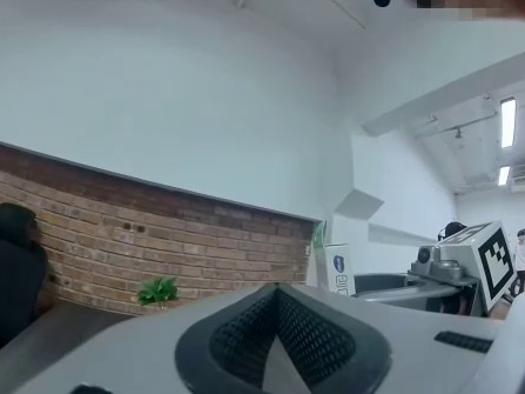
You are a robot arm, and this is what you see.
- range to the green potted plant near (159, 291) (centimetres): 58.3
